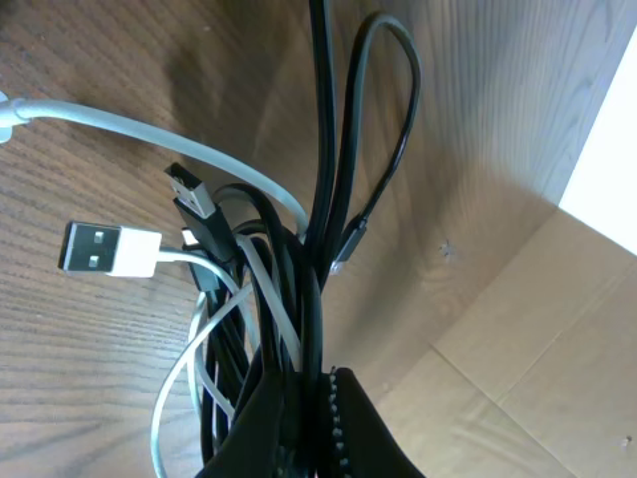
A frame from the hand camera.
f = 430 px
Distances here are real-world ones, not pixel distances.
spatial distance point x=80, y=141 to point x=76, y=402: 136 millimeters
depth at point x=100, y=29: 106 millimeters
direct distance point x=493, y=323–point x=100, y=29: 955 millimeters
